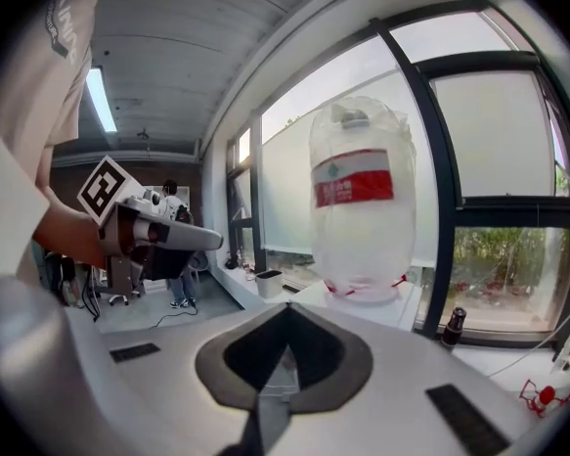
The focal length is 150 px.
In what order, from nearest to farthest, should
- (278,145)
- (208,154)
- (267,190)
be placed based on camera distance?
(278,145), (267,190), (208,154)

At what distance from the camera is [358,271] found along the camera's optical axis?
0.903 ft

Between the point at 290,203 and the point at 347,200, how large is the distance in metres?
1.133

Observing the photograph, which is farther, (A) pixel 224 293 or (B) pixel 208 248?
(A) pixel 224 293

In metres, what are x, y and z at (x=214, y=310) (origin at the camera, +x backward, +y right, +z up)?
(-1.600, -0.881, -1.019)

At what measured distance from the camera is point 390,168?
22.9 centimetres

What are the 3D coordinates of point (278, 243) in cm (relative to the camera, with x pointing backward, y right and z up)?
(-157.6, -7.4, -16.3)

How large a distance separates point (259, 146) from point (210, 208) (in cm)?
133.3

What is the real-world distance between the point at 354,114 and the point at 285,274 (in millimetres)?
1525

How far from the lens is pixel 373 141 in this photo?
0.757 ft

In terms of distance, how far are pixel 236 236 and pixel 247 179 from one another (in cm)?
95.0

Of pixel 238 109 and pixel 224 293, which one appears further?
pixel 224 293

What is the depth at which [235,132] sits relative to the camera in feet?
7.083

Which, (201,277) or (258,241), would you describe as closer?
(258,241)

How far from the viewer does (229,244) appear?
2.394m

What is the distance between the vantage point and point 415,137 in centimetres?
57.6

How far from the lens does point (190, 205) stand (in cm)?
290.7

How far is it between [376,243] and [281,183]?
132.7 cm

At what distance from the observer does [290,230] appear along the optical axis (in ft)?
4.628

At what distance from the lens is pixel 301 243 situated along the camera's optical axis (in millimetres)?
1318

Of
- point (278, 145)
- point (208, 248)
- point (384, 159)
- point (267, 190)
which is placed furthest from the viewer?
point (267, 190)

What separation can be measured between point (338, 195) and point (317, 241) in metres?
0.127

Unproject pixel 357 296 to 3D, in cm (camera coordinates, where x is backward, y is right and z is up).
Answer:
(-30.4, 16.8, -16.0)
